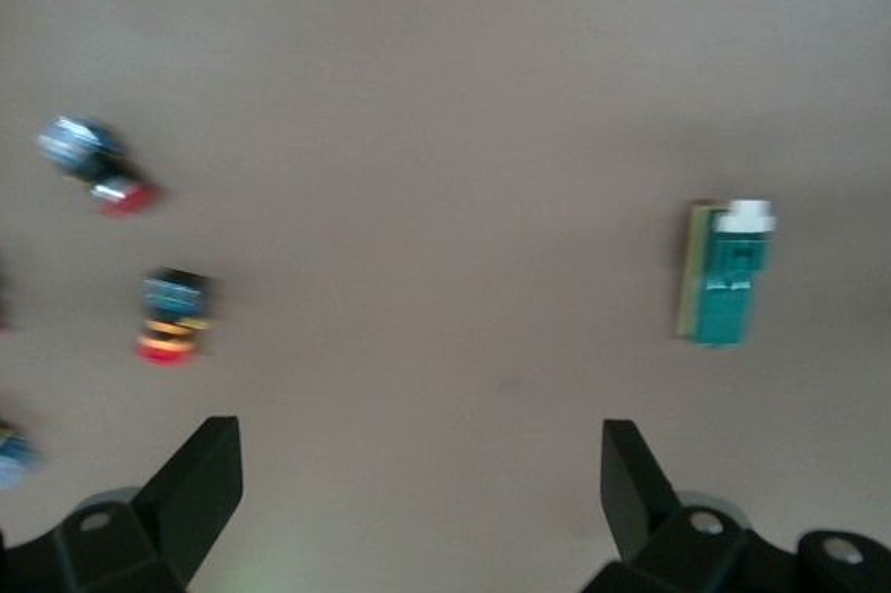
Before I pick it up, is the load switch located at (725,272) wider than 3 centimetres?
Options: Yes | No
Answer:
Yes
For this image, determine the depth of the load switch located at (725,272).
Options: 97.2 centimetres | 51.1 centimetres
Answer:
51.1 centimetres
